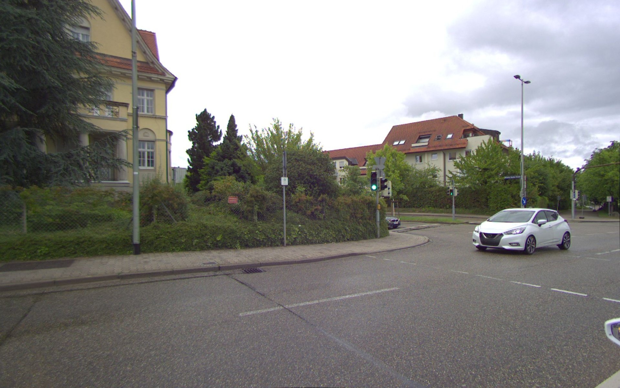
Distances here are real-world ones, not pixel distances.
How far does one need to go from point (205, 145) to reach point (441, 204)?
99.4ft

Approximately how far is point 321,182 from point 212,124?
43.7 ft

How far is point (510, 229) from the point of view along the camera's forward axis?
34.4 ft

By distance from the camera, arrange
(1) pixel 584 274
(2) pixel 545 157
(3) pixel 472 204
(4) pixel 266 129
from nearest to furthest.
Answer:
(1) pixel 584 274, (4) pixel 266 129, (3) pixel 472 204, (2) pixel 545 157

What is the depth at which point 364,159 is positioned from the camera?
57.8 meters

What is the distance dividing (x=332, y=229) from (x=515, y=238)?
20.0 feet

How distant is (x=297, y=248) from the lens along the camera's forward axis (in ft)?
31.6

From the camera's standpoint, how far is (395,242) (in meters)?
12.4

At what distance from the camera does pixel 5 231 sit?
7.84 meters

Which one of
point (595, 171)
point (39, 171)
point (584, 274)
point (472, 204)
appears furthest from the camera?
point (595, 171)

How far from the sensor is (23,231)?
8031 mm

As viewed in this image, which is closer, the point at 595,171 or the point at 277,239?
the point at 277,239

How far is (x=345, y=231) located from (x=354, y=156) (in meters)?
48.4

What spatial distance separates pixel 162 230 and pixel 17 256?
9.87 ft

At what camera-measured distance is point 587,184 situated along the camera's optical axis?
160ft

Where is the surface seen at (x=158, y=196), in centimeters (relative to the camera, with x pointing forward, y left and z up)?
(876, 425, 0)

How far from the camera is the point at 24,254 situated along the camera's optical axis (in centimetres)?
725

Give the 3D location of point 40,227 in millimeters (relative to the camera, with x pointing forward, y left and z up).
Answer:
(8604, 7361, -813)

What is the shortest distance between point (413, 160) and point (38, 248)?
4842 centimetres

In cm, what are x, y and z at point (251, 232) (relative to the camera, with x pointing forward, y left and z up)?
(999, 191, -109)

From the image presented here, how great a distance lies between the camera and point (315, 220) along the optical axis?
11.9 m

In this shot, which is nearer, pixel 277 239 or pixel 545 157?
pixel 277 239
